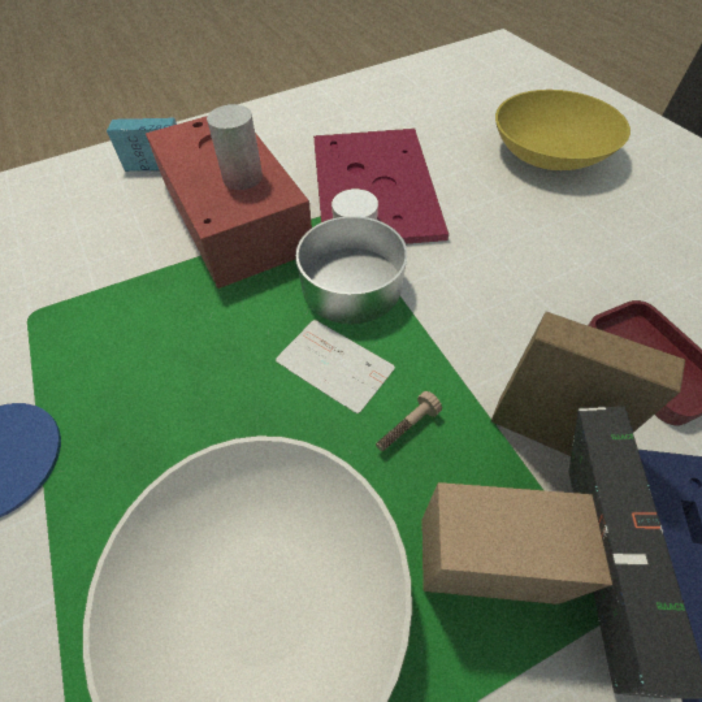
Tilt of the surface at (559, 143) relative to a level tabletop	0 degrees
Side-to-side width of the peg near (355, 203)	4.5 cm
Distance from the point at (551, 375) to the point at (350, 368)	15.6 cm
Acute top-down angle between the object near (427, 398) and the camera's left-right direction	42 degrees
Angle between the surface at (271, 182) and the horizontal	0 degrees
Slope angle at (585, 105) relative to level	61 degrees
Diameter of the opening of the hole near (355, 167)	2.0 cm
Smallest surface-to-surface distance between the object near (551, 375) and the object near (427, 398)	3.7 cm
